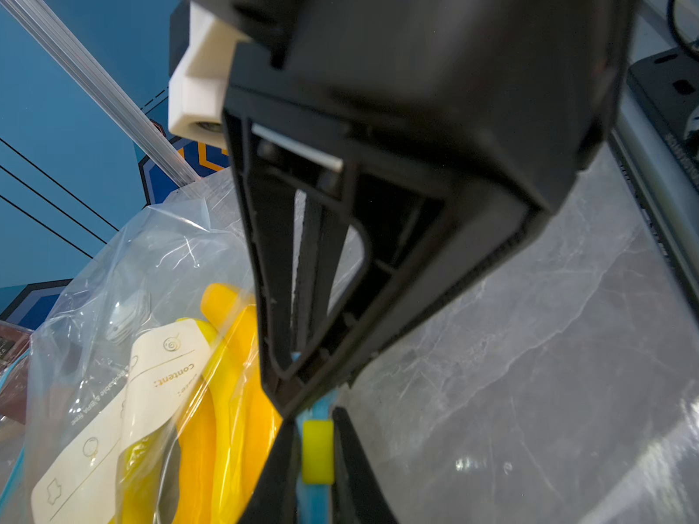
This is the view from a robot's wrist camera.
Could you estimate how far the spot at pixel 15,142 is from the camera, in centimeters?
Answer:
Approx. 43.2cm.
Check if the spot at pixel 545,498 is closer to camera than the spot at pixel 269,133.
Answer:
No.
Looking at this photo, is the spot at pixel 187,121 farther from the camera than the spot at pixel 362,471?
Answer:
Yes.
